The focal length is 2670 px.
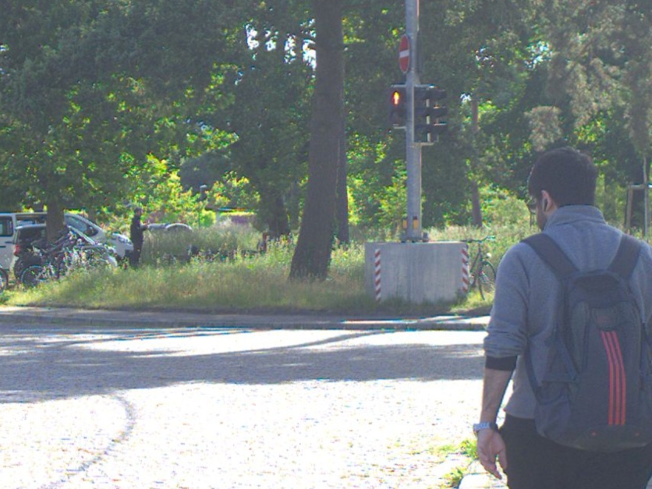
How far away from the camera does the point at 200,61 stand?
48.8 meters

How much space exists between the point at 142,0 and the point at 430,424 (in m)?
28.9

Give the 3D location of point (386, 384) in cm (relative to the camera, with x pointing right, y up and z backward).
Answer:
(55, -128, -2452)

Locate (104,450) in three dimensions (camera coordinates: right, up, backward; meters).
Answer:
(-1.45, -1.34, -17.46)

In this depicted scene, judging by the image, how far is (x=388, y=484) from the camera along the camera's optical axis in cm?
1602

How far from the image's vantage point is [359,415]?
2070 centimetres

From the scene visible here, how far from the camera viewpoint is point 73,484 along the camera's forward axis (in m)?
15.4

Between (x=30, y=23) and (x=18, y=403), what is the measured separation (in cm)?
3743

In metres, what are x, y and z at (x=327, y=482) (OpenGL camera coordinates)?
(0.01, -1.41, -16.00)

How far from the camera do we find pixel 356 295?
4116 cm

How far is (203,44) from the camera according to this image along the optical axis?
4496 centimetres

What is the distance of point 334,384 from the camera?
962 inches

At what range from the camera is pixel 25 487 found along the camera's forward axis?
15.2m

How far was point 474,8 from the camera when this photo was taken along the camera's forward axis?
4378 centimetres
